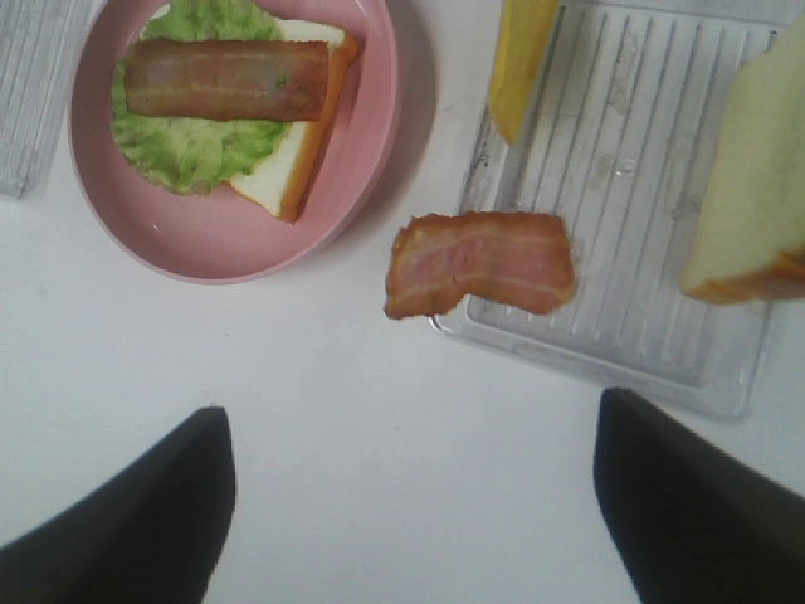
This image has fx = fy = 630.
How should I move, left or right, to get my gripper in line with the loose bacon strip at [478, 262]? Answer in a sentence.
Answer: I'm going with right.
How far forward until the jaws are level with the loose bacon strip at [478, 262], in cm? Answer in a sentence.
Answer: That'd be 19.0 cm.
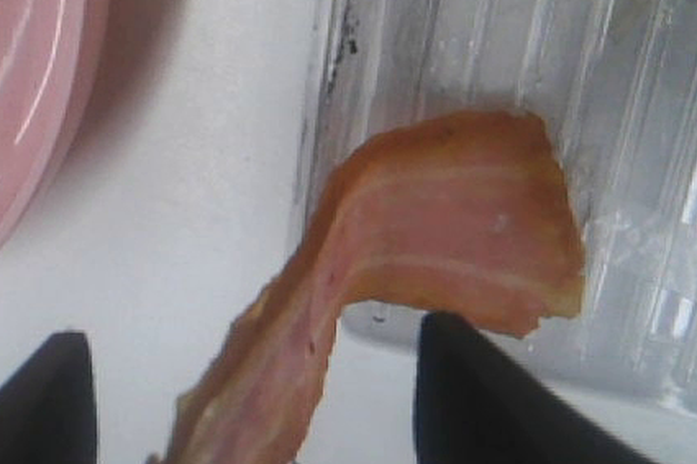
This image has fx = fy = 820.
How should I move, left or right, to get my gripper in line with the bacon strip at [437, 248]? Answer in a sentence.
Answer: I'm going with right.
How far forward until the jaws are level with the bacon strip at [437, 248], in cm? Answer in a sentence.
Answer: That'd be 5.3 cm.
